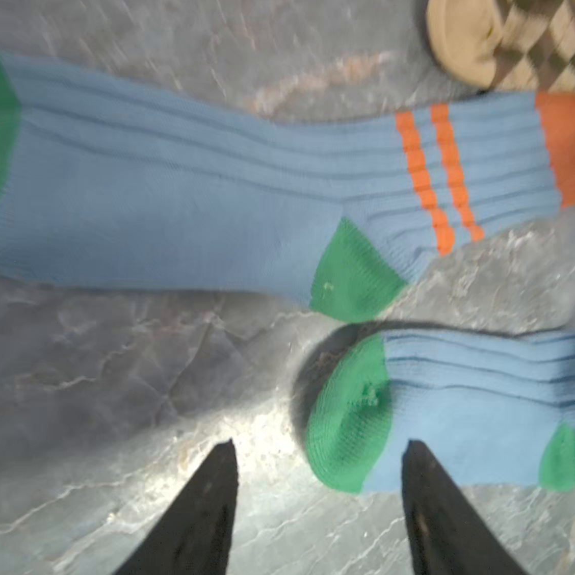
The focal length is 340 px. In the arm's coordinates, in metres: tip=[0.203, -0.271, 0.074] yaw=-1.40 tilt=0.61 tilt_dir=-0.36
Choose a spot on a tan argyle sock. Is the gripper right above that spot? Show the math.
Tan argyle sock: pixel (527, 27)
Spot straight below the gripper: (266, 396)
Offset right in the image ≈ 0.139 m
Offset up in the image ≈ 0.178 m
Image right, in the arm's axes = (cos(yaw), sin(yaw)) = (cos(-1.40), sin(-1.40)) = (0.170, -0.985)
Image up, in the arm's axes = (-sin(yaw), cos(yaw)) = (0.985, 0.170)
Move = offset right × image right + offset up × image up = 0.139 × (0.170, -0.985) + 0.178 × (0.985, 0.170) = (0.199, -0.107) m
Goal = tip + move = (0.203, -0.271) + (0.199, -0.107) = (0.402, -0.378) m
Length of the move = √(0.199² + (-0.107)²) = 0.226 m
Lined up (within 0.02 m)? 0.226 ≥ 0.02, so no
